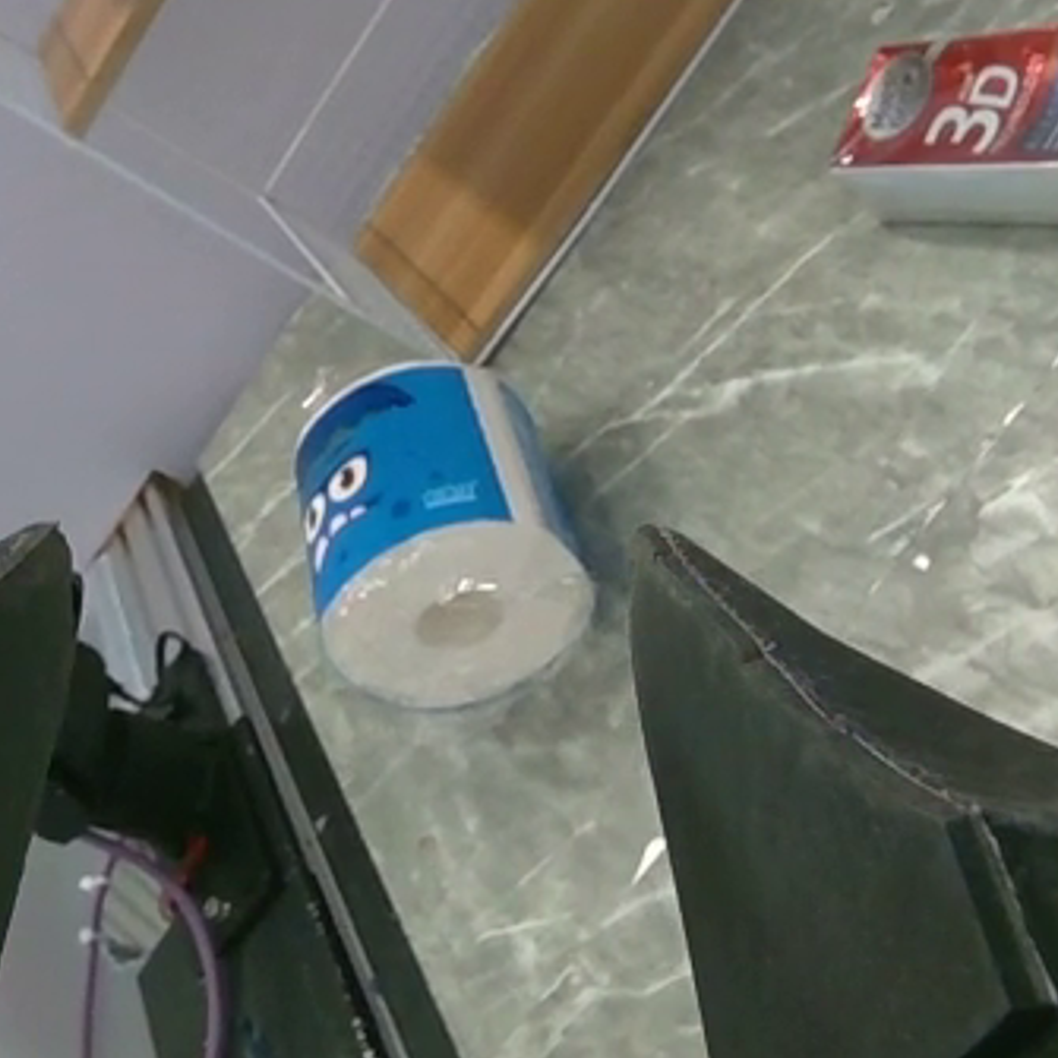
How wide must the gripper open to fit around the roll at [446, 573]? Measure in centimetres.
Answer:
Roughly 10.2 cm.
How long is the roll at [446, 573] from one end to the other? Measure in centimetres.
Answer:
Roughly 14.3 cm.
